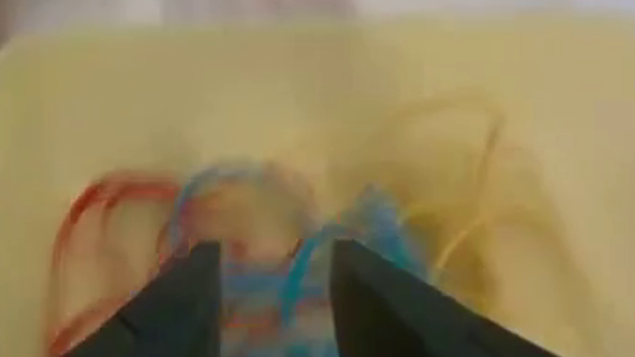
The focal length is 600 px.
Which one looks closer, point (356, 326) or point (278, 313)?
point (356, 326)

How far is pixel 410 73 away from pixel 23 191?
0.154 metres

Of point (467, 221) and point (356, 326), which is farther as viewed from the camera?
point (467, 221)

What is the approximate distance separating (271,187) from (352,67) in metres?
0.065

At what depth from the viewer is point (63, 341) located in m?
0.173

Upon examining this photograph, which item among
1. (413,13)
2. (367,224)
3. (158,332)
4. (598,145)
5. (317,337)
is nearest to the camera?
(158,332)

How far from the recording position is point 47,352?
171mm

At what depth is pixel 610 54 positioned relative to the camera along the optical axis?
268mm

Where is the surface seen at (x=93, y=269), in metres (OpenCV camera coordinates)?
(-0.072, 0.029, 0.185)

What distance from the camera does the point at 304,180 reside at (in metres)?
0.214

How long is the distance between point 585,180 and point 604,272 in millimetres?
35

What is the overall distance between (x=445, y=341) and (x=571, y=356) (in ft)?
0.472

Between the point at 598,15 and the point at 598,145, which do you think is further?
the point at 598,15

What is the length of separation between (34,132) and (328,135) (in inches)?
4.26

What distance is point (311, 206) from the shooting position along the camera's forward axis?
209mm

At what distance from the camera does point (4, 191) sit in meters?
0.194

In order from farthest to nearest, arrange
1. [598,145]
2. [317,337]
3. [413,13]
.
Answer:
1. [413,13]
2. [598,145]
3. [317,337]

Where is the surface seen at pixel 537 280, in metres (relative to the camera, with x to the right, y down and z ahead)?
(0.070, 0.033, 0.209)

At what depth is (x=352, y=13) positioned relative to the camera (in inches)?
10.28

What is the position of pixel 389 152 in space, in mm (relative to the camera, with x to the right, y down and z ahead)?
(25, -10, 226)

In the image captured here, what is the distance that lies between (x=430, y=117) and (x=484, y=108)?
0.88 inches

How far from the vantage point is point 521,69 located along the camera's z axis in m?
0.256

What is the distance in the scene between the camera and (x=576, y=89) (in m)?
0.255
